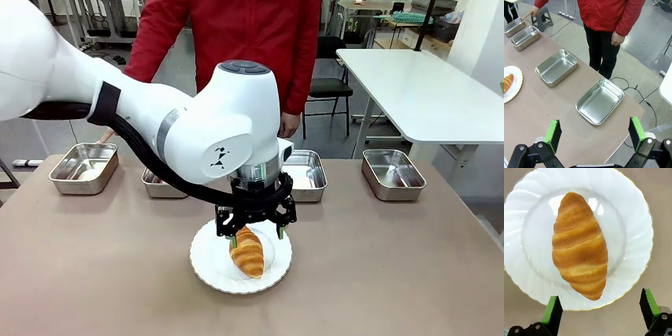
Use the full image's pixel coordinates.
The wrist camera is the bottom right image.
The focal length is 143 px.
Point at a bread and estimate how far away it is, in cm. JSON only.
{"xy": [579, 260], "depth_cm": 15.7}
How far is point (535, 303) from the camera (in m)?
0.242
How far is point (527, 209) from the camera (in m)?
0.168
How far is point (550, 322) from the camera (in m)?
0.105
